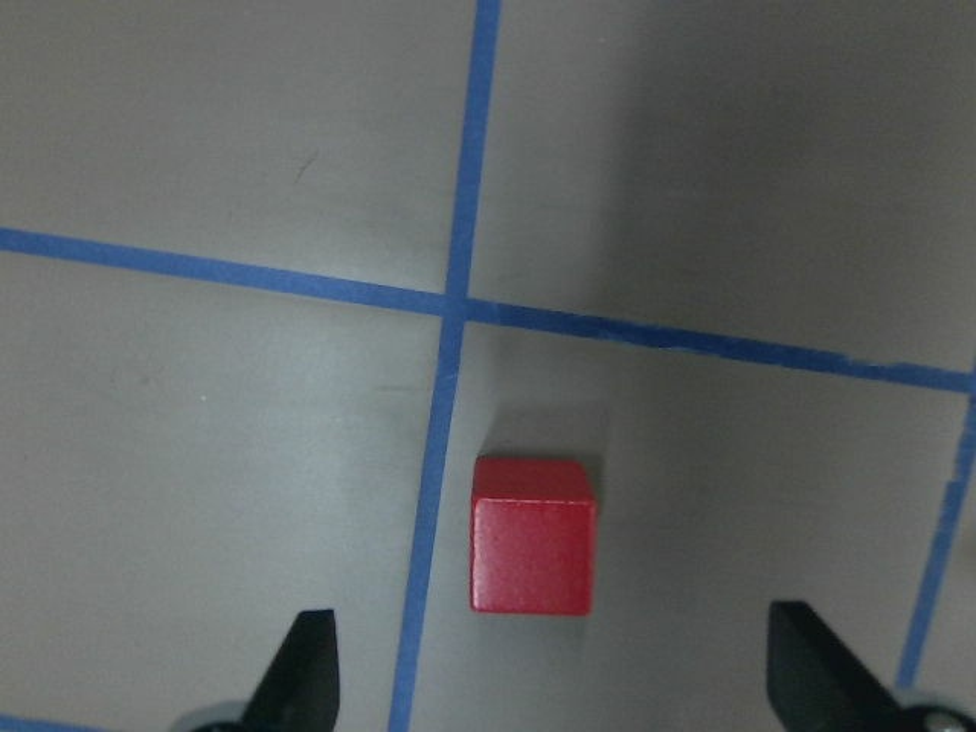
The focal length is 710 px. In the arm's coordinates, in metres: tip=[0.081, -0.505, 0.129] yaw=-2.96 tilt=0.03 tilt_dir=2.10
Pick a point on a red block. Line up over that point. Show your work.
Red block: pixel (534, 507)
Going straight down, the gripper lands at: (519, 451)
Gap right in the image ≈ 0.004 m
Gap up in the image ≈ -0.008 m
Image right, in the arm's axes = (cos(yaw), sin(yaw)) = (cos(-2.96), sin(-2.96)) = (-0.984, -0.181)
Image up, in the arm's axes = (-sin(yaw), cos(yaw)) = (0.181, -0.984)
Move = gap right × image right + gap up × image up = 0.004 × (-0.984, -0.181) + (-0.008) × (0.181, -0.984) = (-0.005, 0.007) m
Target = tip + move = (0.081, -0.505) + (-0.005, 0.007) = (0.076, -0.498) m
Length of the move = √((-0.005)² + 0.007²) = 0.009 m
Lined up already (within 0.02 m)? 0.009 < 0.02, so yes
